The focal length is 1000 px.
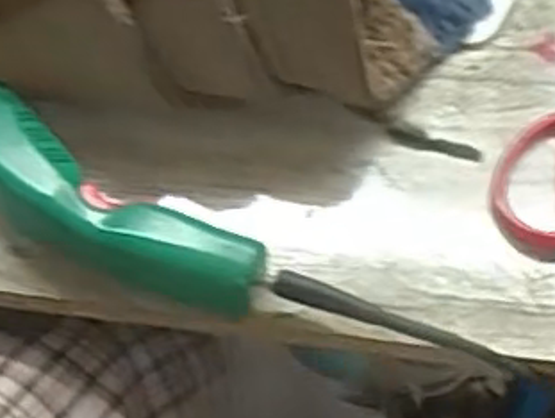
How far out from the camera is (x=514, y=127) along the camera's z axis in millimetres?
578

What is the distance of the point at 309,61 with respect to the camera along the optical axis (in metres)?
0.54

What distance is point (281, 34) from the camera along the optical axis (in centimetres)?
52.6

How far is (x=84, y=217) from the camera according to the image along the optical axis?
19.60 inches

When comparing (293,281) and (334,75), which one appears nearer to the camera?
(293,281)

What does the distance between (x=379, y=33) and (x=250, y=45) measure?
3.77 inches

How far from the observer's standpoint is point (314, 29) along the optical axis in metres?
0.52

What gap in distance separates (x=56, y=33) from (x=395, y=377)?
58.0 centimetres

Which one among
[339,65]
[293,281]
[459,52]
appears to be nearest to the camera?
[293,281]

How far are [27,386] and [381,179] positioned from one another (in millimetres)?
220

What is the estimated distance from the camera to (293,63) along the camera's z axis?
1.772 ft

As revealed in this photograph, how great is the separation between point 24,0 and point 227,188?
0.15 m

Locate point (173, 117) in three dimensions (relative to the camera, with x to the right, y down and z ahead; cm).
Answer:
(-5.8, -5.2, 56.6)

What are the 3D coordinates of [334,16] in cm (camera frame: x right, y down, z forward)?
(2.9, -9.8, 51.8)

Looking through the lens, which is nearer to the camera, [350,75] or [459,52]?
[350,75]

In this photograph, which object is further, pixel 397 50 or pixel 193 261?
pixel 397 50

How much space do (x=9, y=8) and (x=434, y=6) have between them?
0.26m

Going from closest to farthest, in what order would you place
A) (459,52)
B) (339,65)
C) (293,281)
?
(293,281)
(339,65)
(459,52)

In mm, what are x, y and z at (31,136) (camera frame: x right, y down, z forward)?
(-128, -38, 521)

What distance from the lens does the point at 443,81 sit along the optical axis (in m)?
0.60

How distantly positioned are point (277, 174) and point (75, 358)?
5.88 inches

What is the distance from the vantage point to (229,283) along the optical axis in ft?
1.60

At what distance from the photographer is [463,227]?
0.54 m
